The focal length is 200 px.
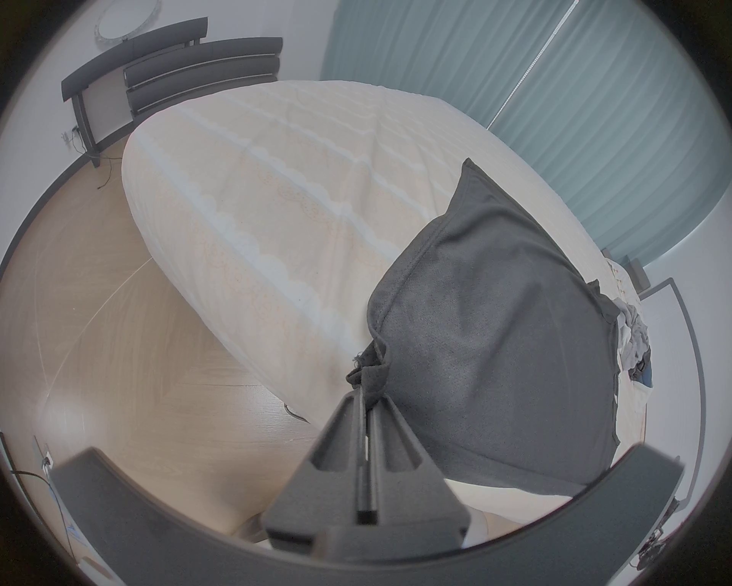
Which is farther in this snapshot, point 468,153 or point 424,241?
point 468,153

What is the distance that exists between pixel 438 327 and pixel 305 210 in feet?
0.44

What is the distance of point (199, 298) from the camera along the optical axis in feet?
0.41

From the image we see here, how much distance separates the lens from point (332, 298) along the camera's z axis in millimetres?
126

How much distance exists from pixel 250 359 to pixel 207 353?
45.6cm

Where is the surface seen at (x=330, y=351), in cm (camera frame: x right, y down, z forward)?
(-2.1, 3.6, 11.5)

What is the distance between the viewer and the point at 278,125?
0.19 meters

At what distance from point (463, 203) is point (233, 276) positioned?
0.848 feet

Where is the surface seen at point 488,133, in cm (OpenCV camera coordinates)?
(64.1, -82.0, 73.7)

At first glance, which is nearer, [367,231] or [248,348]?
[248,348]

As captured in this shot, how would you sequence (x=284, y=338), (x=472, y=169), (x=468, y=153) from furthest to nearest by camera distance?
1. (x=468, y=153)
2. (x=472, y=169)
3. (x=284, y=338)

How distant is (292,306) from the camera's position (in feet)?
0.39

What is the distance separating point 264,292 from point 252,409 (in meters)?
0.46

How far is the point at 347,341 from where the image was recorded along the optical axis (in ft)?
0.39

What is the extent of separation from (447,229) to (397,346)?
129mm

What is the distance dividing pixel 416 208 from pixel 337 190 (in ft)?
0.27

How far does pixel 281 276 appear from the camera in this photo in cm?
12.2

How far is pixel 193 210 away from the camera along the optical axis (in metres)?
0.12

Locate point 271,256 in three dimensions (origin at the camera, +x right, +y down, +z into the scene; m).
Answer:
(-0.063, -0.025, 0.125)

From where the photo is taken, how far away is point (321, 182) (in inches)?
6.53

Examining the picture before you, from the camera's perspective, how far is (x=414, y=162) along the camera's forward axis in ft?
0.79

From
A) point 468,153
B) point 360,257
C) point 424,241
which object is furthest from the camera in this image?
point 468,153
